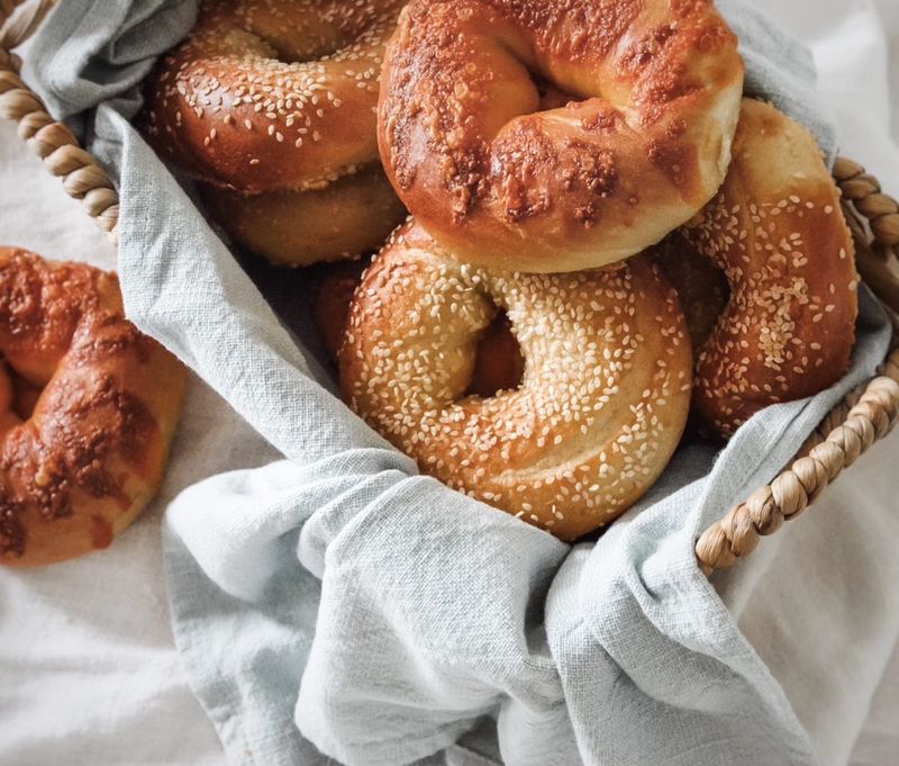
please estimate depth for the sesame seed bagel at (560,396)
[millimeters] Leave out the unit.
445
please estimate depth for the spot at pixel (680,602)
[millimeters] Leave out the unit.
406
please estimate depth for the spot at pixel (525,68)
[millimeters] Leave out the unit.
453
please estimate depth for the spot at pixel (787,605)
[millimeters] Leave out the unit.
489
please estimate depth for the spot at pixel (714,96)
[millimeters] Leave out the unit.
414
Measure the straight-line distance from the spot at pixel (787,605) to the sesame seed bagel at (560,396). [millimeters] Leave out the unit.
114
